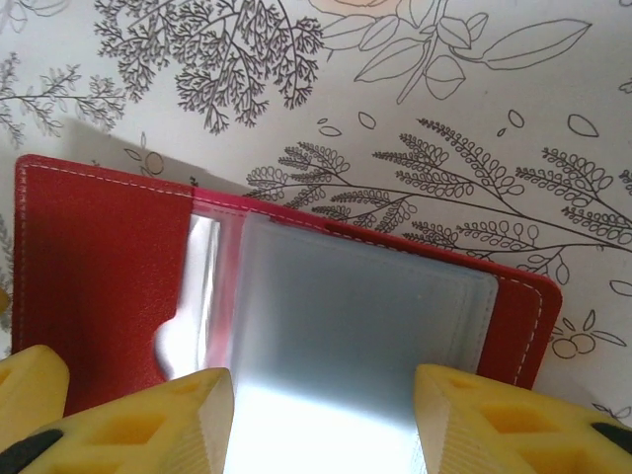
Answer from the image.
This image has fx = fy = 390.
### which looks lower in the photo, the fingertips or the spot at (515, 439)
The spot at (515, 439) is lower in the photo.

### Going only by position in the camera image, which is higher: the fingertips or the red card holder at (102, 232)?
In the camera image, the red card holder at (102, 232) appears higher than the fingertips.

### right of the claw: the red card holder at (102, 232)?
no

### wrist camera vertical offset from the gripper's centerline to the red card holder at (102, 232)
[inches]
Offset is 1 in up.

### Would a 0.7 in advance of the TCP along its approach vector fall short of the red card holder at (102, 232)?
yes

